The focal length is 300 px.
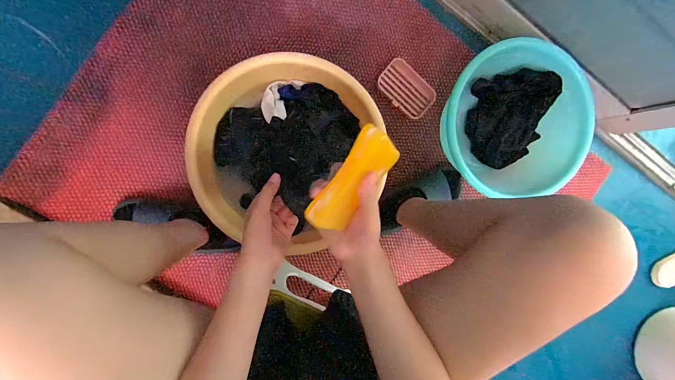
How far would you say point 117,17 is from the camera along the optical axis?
1.914ft

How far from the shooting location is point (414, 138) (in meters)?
0.711

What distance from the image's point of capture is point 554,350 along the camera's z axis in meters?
0.980

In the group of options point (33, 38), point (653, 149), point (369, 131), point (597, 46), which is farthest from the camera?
point (653, 149)

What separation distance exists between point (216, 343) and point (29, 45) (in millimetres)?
589

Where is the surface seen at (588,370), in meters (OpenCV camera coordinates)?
(0.769, 0.554, 0.915)

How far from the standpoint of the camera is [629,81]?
2.029ft

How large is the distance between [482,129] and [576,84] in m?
0.189

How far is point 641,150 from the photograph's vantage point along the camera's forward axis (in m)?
0.738

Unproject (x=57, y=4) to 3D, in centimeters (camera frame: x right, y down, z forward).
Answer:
(-47.6, -31.5, 50.7)

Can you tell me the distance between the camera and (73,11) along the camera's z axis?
0.531 metres

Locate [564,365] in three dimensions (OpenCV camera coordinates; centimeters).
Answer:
(72.9, 56.4, 95.9)

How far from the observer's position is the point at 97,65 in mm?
595

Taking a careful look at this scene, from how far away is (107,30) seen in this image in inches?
22.87

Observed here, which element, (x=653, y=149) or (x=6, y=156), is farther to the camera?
(x=653, y=149)

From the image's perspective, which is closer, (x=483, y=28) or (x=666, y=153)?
(x=483, y=28)

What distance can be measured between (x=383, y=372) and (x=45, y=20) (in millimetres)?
755

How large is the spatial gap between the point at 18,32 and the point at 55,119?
15.5 centimetres

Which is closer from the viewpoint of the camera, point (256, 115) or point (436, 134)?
point (256, 115)

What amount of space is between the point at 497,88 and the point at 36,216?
1010 millimetres

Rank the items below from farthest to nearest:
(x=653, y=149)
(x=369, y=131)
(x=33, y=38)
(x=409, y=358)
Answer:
(x=653, y=149) → (x=33, y=38) → (x=409, y=358) → (x=369, y=131)

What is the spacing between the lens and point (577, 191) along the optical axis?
83.2 centimetres

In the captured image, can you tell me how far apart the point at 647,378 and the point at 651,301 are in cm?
19.6
